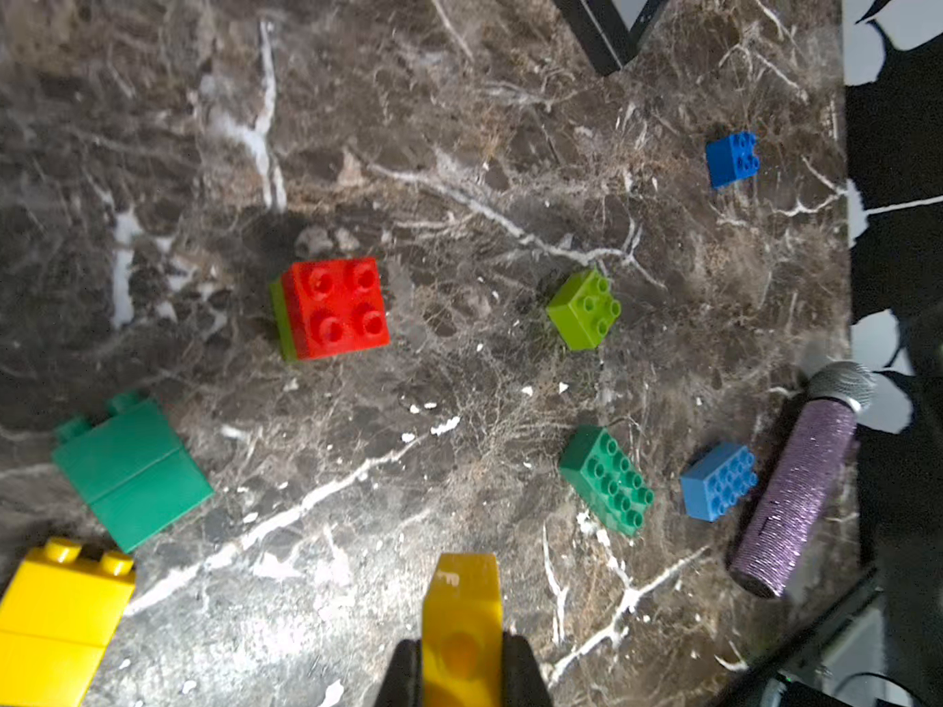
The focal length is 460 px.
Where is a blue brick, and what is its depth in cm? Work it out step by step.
Location: (720, 479)
Edges: (684, 509), (751, 454)
Apparent size = √((751 - 684)² + (509 - 454)²) = 87 px
Actual size ≈ 6.8 cm
Depth = focal length · actual size / apparent size = 460 · 6.8 / 87 = 36.0 cm
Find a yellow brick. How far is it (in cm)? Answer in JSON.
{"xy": [23, 672], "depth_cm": 13.9}
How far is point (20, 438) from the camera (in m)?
0.150
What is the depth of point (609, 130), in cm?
30.3
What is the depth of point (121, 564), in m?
0.155
